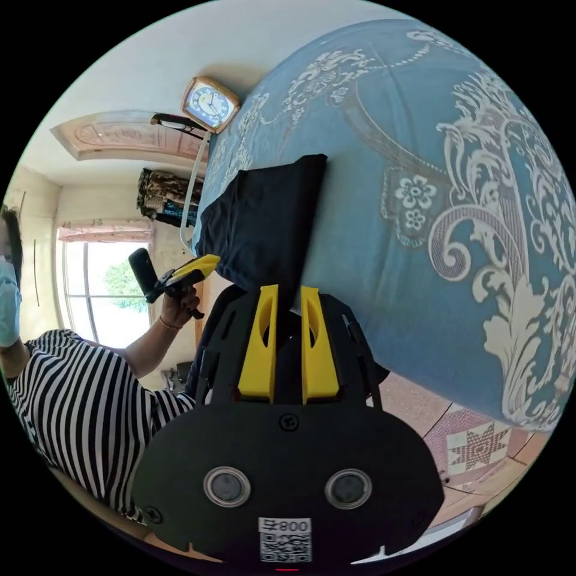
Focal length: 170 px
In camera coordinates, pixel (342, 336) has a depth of 8.1 cm.
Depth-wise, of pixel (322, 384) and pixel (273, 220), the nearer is pixel (322, 384).
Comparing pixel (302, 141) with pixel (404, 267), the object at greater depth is pixel (302, 141).
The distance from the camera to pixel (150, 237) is 204.4 cm.
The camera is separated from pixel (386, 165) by 12.7 cm.
